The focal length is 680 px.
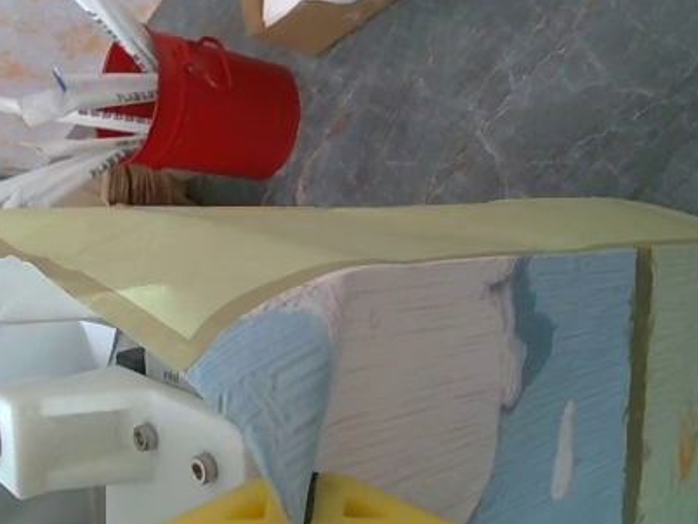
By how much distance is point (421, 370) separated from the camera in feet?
0.350

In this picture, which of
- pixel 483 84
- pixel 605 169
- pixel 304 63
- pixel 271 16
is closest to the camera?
pixel 605 169

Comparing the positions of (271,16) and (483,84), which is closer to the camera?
(483,84)

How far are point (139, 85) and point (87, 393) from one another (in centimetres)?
29.8

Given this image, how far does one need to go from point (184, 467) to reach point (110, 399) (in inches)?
0.92

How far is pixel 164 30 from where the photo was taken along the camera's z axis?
64.4 centimetres

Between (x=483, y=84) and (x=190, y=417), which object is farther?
(x=483, y=84)

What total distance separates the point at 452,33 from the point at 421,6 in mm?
33

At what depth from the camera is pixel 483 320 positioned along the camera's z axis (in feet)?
0.384

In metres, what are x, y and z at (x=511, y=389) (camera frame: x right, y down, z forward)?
(0.029, 0.023, 0.126)

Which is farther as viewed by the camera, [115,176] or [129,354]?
[115,176]

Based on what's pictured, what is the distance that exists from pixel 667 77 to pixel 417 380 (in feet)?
0.866

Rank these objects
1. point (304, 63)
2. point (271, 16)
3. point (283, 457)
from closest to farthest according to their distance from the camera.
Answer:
point (283, 457) < point (271, 16) < point (304, 63)

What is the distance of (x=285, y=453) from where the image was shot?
80 millimetres

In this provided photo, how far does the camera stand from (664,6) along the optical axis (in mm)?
313

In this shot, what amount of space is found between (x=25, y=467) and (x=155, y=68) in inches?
13.15

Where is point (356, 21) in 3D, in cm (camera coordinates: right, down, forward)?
(0.5, -15.8, 44.3)

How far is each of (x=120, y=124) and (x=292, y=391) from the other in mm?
409

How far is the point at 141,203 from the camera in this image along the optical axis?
1.703ft

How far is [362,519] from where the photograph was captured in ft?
0.254

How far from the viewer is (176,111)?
42.5cm

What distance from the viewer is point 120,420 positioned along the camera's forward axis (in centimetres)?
14.5

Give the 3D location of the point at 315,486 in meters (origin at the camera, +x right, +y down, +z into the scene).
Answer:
(-0.004, 0.028, 0.086)
